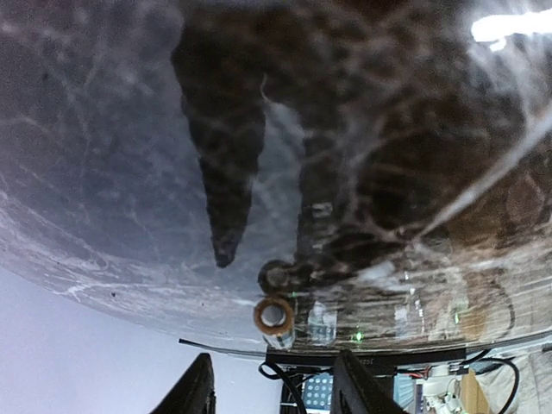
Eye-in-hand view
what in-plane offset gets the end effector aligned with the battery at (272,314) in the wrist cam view The offset is 0.1 cm left and 3.1 cm up.
